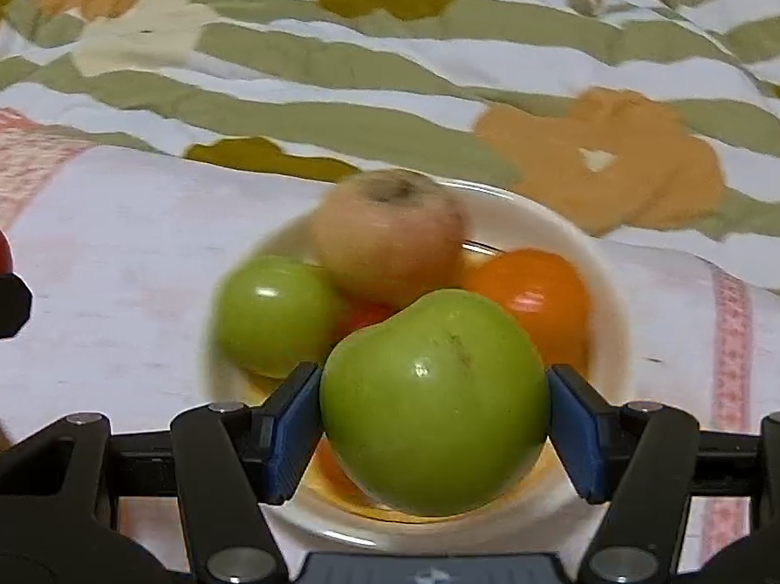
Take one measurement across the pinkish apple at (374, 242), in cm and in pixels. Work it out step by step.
Actual span: about 7.0 cm
Endpoints: (322, 266), (462, 204)
Span in pixels = sqrt((462 - 322)^2 + (266 - 204)^2) = 153 px
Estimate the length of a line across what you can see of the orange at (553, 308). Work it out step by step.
Actual span: about 5.7 cm
Endpoints: (495, 253), (590, 343)
Span in pixels = sqrt((590 - 495)^2 + (343 - 253)^2) = 131 px
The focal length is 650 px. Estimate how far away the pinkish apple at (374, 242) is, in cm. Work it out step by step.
Depth = focal length * actual span / span in pixels = 650 * 7.0 / 153 = 29.7 cm
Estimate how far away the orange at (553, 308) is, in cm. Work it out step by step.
Depth = focal length * actual span / span in pixels = 650 * 5.7 / 131 = 28.3 cm
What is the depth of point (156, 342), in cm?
31.7
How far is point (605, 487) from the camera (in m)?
0.095
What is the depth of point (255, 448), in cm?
9.7
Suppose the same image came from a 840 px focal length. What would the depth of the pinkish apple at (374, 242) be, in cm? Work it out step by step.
Depth = focal length * actual span / span in pixels = 840 * 7.0 / 153 = 38.4 cm
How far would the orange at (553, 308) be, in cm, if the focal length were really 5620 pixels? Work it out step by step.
Depth = focal length * actual span / span in pixels = 5620 * 5.7 / 131 = 244.5 cm
